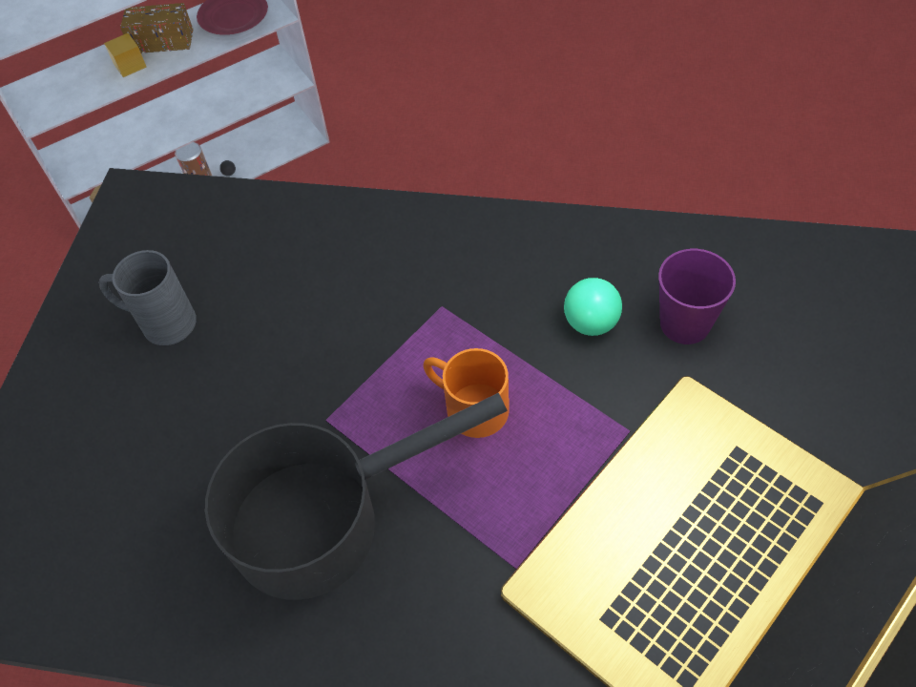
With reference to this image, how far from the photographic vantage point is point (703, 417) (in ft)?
3.547

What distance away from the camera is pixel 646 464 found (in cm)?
105.2

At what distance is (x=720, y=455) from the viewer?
3.455 ft

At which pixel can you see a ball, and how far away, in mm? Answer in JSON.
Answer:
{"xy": [593, 306], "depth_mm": 1113}

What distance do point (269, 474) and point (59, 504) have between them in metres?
0.250

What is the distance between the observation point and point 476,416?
97.9cm

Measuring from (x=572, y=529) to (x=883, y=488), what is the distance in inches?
12.99

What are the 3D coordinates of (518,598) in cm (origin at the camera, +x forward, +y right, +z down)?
(97.5, 6.4, 27.1)

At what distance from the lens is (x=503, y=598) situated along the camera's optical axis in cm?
98.3

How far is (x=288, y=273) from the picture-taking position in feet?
4.110

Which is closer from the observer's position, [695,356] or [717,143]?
[695,356]

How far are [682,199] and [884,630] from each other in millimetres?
1630

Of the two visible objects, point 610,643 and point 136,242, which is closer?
point 610,643

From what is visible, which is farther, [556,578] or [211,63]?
[211,63]

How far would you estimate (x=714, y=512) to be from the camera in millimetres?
1014

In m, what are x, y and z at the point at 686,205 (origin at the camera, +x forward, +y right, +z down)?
(2.238, 0.557, -0.336)

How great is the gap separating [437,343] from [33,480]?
51.4 centimetres

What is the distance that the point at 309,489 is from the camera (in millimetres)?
1068
